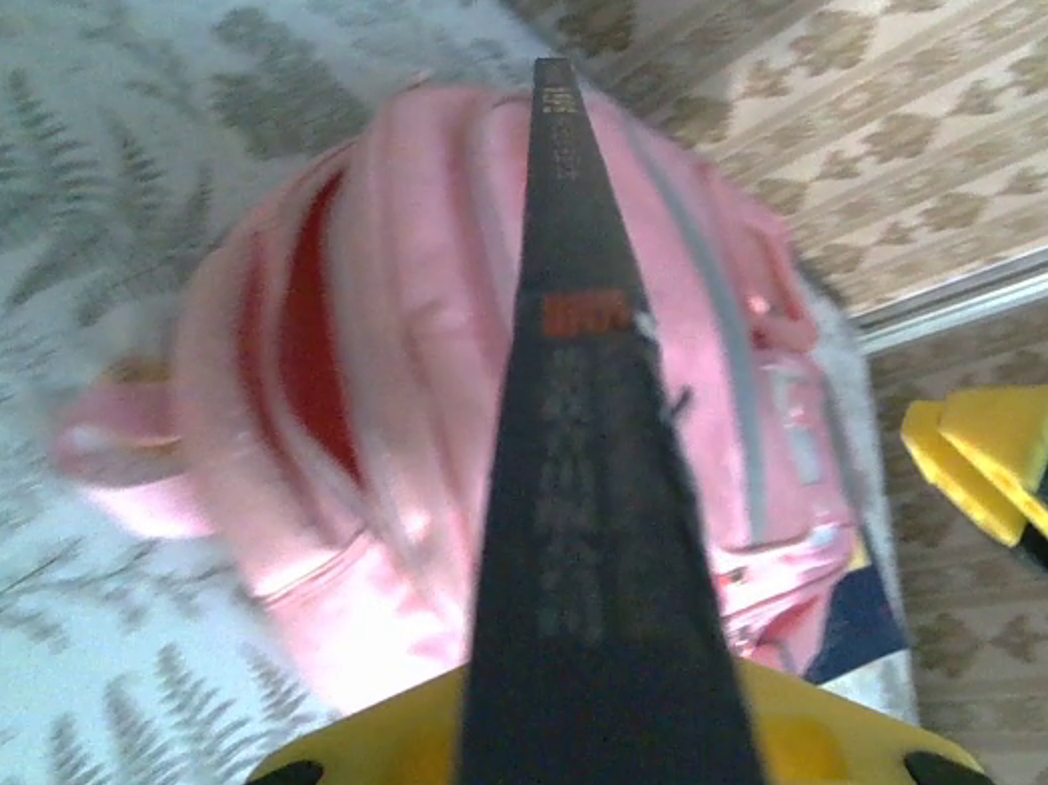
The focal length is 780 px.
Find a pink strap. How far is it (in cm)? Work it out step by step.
Position in the image: (117, 435)
Edges: (98, 383), (146, 535)
Apparent size = √((146 − 98)² + (535 − 383)²) = 159 px
Physical size ≈ 6.1 cm
Depth = focal length × physical size / apparent size = 780 × 6.1 / 159 = 29.9 cm
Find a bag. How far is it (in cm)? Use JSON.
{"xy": [317, 429], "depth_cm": 27.4}
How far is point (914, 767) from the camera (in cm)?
6.2
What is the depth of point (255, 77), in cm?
38.8
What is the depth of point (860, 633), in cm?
66.2
